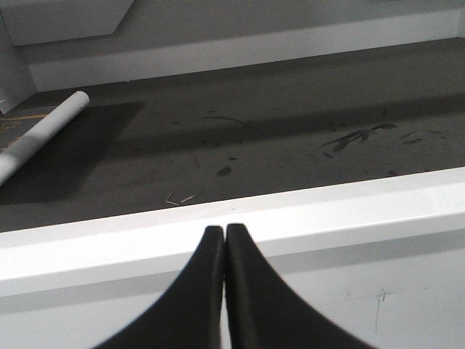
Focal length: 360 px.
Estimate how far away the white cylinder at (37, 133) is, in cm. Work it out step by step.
Physical span ≈ 3.3 cm
Opposite edges: (32, 127), (46, 142)
Span in the image = √((46 - 32)² + (142 - 127)²) = 21 px
Distance from the camera = focal length · physical span / span in the image = 360 · 3.3 / 21 = 56.6 cm
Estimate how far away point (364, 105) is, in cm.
61.4
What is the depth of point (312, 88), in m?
0.742
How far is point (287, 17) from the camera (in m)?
0.969
